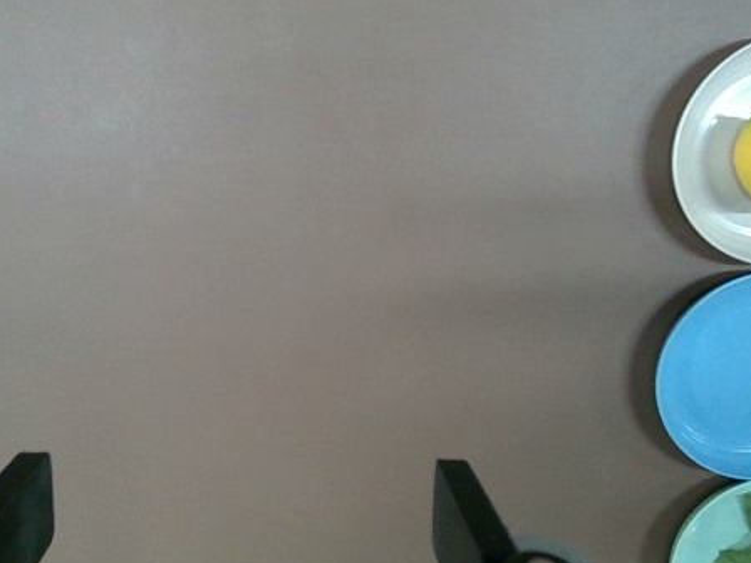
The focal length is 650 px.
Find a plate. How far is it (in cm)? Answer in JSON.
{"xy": [736, 371], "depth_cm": 56.6}
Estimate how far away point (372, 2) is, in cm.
52.8
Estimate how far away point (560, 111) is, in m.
0.54
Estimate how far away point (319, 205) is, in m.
0.56
